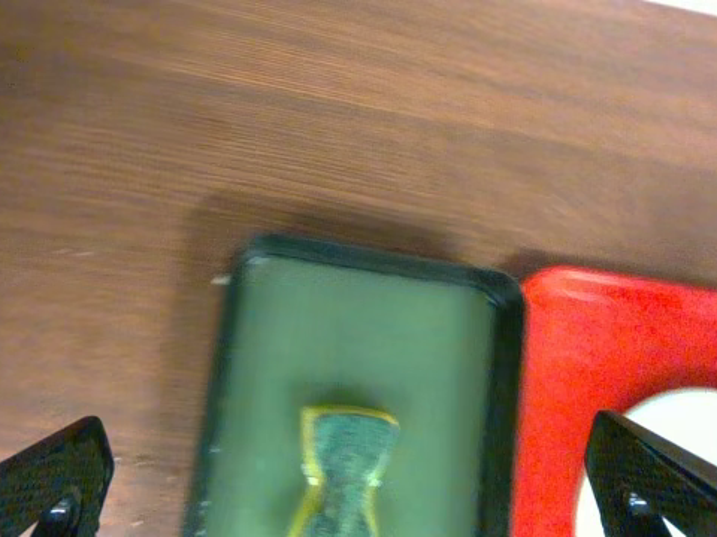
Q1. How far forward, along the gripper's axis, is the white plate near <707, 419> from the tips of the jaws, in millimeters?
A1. 188 millimeters.

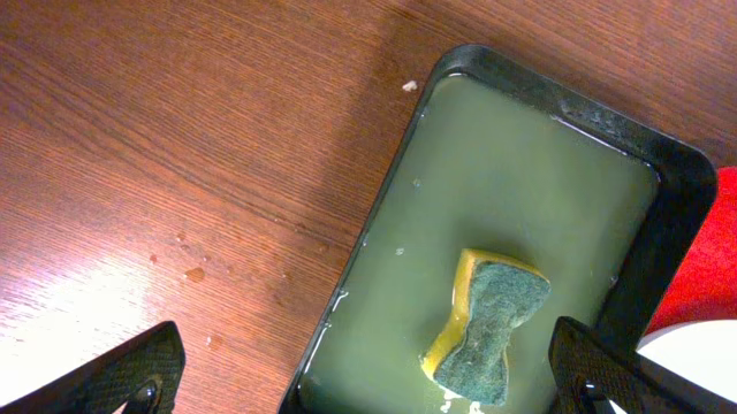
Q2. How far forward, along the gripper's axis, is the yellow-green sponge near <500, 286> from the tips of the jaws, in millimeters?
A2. 122 millimeters.

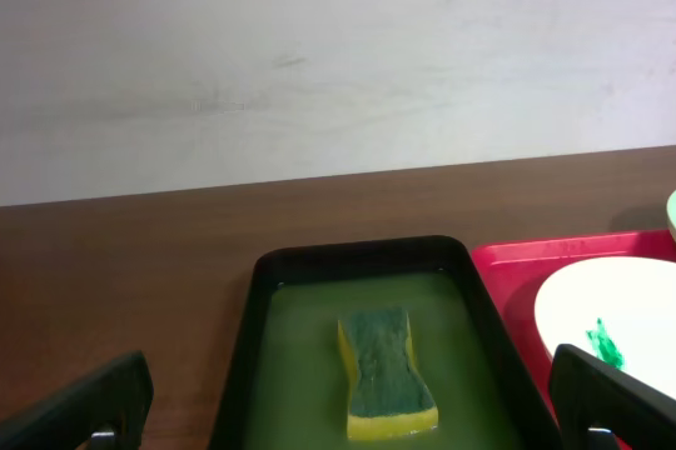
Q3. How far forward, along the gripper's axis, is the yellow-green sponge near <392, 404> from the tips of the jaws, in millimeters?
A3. 102 millimeters.

